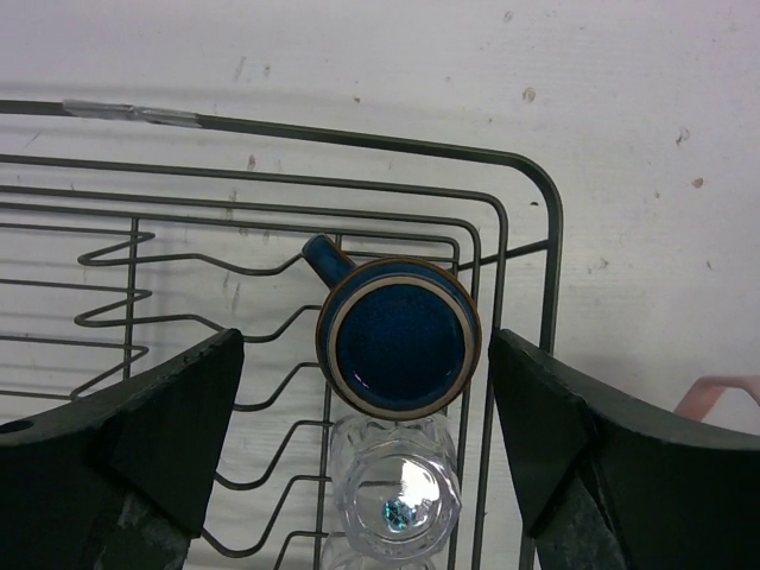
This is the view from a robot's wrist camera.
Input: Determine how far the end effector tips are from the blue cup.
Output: roughly 1.9 cm
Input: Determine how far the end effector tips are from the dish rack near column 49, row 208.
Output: roughly 23.6 cm
